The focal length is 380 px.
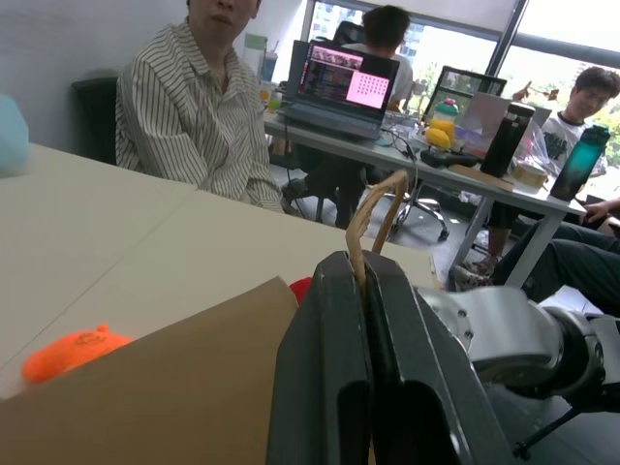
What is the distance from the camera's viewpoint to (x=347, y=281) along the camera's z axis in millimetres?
75

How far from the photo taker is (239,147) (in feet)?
3.333

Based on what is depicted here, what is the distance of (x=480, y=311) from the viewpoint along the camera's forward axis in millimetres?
248

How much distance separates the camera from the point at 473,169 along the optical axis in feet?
3.992

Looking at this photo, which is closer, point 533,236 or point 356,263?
point 356,263

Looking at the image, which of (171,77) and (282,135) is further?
(282,135)

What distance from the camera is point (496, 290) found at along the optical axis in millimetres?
262

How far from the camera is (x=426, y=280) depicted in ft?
1.940

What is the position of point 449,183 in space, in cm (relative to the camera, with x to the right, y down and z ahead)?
(44.3, -16.4, 120.0)

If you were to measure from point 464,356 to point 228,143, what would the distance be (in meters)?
0.951

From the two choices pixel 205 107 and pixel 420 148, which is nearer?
pixel 205 107

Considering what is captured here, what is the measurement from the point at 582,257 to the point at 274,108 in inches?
47.91

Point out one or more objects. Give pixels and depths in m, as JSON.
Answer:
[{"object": "orange plush toy", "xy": [73, 352], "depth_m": 0.298}]

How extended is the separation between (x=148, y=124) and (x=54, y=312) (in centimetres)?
53.7

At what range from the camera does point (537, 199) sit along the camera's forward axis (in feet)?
3.737

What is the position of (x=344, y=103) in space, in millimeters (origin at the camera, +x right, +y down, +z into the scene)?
(130, -479, 1380)

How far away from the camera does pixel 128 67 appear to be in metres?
0.811

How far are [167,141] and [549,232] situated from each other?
1166 mm
